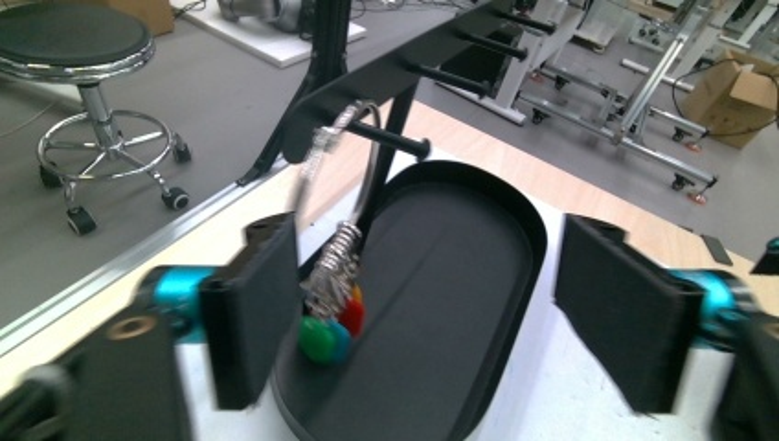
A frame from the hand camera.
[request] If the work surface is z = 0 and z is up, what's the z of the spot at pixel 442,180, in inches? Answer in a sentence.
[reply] Its height is 0.8 inches.
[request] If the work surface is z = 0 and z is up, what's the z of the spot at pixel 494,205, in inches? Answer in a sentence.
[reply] Its height is 0.6 inches.
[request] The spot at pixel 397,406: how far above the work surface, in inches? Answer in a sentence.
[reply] It's 0.0 inches up.
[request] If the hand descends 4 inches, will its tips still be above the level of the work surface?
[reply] yes
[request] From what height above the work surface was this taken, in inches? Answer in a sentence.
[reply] It's 10.0 inches up.
